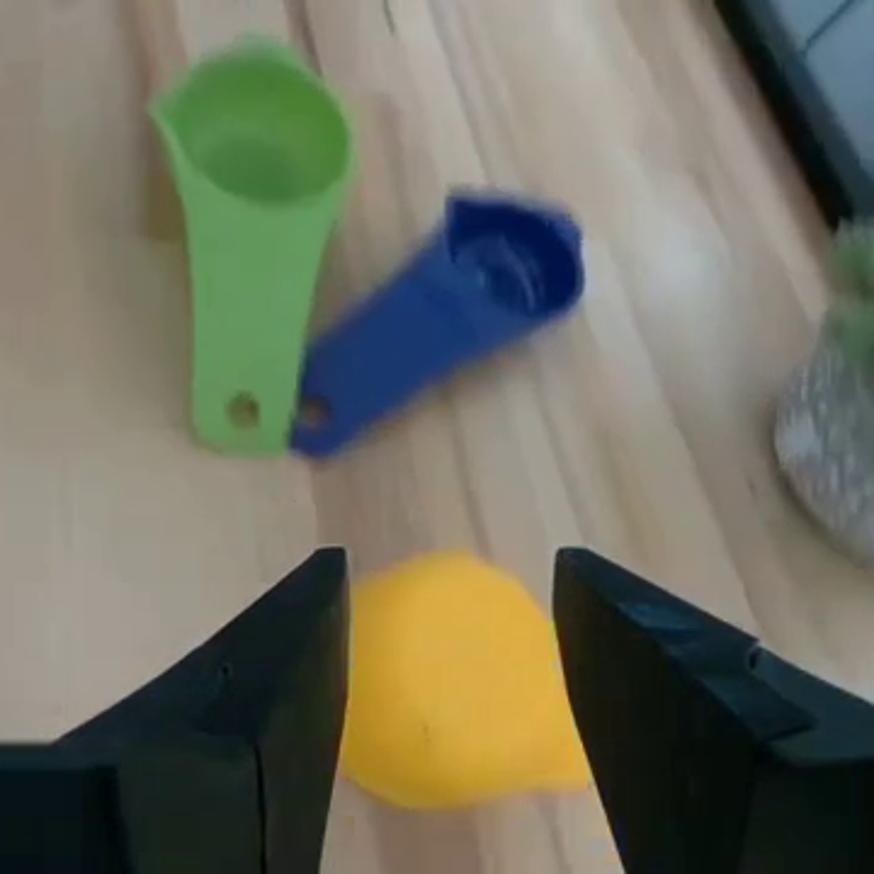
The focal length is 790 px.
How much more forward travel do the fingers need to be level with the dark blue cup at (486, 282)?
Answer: 18.9 cm
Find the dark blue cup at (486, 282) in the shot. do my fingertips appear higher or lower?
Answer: lower
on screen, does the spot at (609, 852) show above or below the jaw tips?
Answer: below
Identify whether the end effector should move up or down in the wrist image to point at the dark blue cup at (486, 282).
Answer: up
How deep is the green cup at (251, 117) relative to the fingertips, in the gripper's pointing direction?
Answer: 18.9 cm
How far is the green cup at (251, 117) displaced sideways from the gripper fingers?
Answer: left 5.7 cm
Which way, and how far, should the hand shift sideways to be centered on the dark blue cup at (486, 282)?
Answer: right 2.4 cm
